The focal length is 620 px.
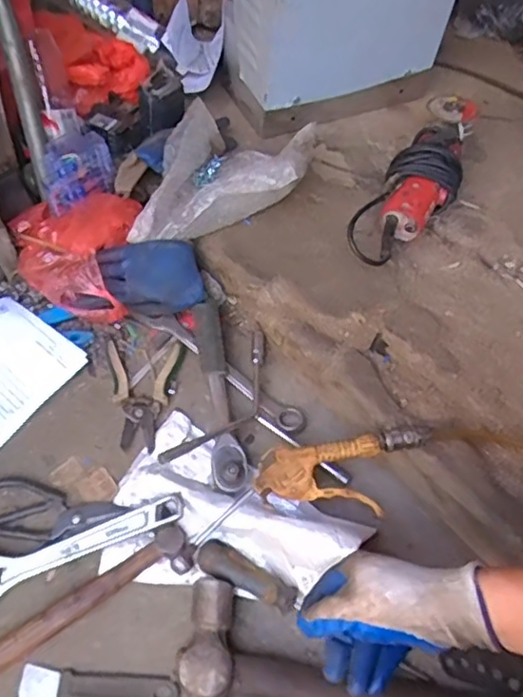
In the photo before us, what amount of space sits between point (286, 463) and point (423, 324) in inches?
10.13

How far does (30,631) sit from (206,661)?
0.169 m

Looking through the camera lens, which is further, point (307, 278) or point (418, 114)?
point (418, 114)

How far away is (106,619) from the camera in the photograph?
0.631 meters

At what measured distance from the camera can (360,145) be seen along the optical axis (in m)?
0.943

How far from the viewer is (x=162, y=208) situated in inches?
31.87

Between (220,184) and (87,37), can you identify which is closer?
(220,184)

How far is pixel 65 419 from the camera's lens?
2.399 feet

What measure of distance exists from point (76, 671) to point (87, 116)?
0.704m

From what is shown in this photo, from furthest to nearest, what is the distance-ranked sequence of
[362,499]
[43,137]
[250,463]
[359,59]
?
1. [359,59]
2. [43,137]
3. [250,463]
4. [362,499]

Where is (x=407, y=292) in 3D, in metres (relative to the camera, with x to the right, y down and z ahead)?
(0.186, -0.073, 0.790)

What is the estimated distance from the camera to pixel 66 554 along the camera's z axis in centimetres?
63.3

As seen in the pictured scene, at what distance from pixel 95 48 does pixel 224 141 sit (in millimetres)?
263

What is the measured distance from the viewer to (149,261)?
77.7cm

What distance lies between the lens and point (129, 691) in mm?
600

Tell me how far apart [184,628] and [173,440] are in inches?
7.55

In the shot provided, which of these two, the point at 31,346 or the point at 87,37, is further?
the point at 87,37

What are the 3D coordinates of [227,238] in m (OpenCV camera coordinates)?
(-0.046, -0.149, 0.820)

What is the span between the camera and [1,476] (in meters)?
0.699

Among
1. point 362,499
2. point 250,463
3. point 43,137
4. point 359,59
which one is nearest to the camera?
point 362,499

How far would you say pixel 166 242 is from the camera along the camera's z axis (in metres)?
0.781

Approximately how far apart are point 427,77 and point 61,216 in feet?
2.147

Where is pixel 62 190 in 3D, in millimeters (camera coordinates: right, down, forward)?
(-259, -206, 782)
